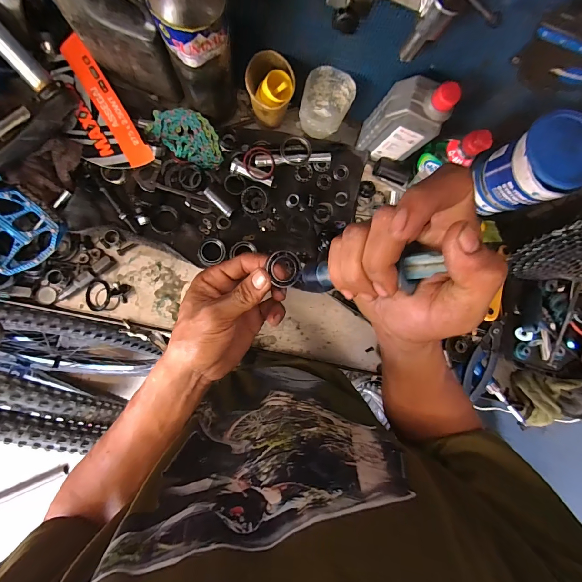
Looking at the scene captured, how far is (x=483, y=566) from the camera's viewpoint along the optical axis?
0.588ft

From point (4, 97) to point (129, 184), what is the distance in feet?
0.69

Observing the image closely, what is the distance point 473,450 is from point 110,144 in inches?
23.92

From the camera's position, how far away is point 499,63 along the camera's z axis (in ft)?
1.28

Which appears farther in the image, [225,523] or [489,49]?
[489,49]

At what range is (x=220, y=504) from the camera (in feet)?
0.77

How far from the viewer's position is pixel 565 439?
78.9cm

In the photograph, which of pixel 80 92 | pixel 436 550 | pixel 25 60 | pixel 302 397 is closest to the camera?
pixel 436 550

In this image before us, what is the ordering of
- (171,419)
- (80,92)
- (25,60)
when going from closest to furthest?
(171,419)
(25,60)
(80,92)

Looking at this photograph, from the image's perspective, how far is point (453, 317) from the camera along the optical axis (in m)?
0.18

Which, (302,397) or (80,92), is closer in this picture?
(302,397)

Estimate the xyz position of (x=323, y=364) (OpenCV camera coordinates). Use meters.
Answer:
(0.053, 0.118, 0.516)

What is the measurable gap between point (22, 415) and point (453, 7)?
976mm

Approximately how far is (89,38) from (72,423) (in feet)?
2.44

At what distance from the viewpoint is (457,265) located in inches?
6.42

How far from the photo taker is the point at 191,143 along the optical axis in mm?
503

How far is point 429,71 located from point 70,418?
3.123 ft

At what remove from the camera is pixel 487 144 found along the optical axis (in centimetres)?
43.1

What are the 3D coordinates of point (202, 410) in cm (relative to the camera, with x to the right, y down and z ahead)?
(-9.4, 12.8, 34.2)

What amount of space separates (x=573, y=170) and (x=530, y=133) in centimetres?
7.1

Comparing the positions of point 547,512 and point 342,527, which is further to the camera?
point 547,512

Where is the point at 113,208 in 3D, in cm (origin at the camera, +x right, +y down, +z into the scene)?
(-27.7, -12.8, 50.0)

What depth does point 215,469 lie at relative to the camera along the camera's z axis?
276 millimetres
